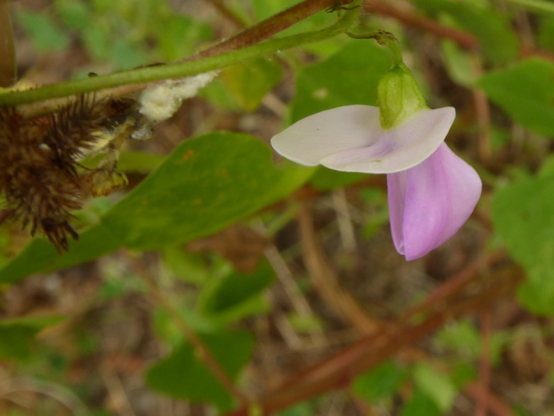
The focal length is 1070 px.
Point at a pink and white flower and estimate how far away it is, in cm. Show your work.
Location: (404, 163)
Endpoints: (305, 117), (472, 210)
Apparent size = √((472 − 305)² + (210 − 117)²) = 191 px
Actual size ≈ 2.3 cm
Distance = focal length × actual size / apparent size = 1070 × 2.3 / 191 = 12.9 cm
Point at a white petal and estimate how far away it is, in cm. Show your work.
Location: (364, 139)
Endpoints: (272, 143), (447, 133)
Apparent size = √((447 − 272)² + (143 − 133)²) = 175 px
Actual size ≈ 2.1 cm
Distance = focal length × actual size / apparent size = 1070 × 2.1 / 175 = 12.8 cm
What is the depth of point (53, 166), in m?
0.12
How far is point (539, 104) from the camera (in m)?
0.22
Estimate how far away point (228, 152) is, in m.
0.15
